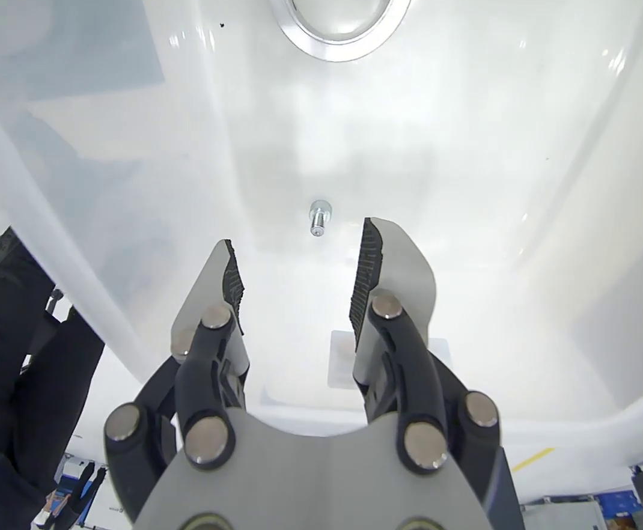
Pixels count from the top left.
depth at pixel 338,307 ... 23 centimetres.
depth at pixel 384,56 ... 11 centimetres.
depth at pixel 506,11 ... 10 centimetres.
